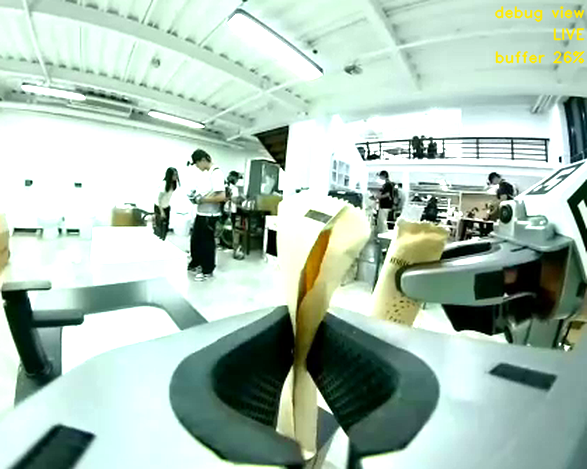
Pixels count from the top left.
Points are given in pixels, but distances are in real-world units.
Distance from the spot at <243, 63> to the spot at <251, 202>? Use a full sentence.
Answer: The distance separating the spot at <251, 202> and the spot at <243, 63> is roughly 2.70 m.
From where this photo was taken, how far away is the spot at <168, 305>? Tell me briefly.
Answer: The spot at <168, 305> sits 0.64 m from the camera.
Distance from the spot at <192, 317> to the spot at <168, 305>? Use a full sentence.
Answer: Taking depth into account, the spot at <168, 305> and the spot at <192, 317> are 0.11 m apart.
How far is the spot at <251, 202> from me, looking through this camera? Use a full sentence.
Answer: The spot at <251, 202> appears at a camera distance of 4.49 m.
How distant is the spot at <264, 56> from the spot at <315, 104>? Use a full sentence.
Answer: The spot at <315, 104> and the spot at <264, 56> are 1.54 m apart.
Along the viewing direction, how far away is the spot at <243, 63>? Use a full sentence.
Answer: The spot at <243, 63> lies at roughly 2.50 m from the camera.
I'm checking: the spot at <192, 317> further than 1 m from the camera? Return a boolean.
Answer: false
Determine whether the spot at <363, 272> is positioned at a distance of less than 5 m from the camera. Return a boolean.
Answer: true
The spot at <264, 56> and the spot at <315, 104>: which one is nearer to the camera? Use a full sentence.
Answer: Between the spot at <264, 56> and the spot at <315, 104>, the one that comes first in depth is the spot at <264, 56>.
